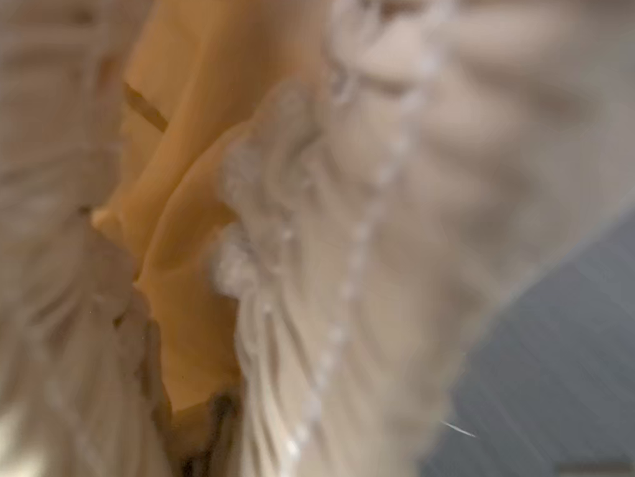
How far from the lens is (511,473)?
32.6 cm

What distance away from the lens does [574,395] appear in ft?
1.205

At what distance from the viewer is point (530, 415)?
13.86 inches

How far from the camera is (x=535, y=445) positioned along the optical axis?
1.116ft
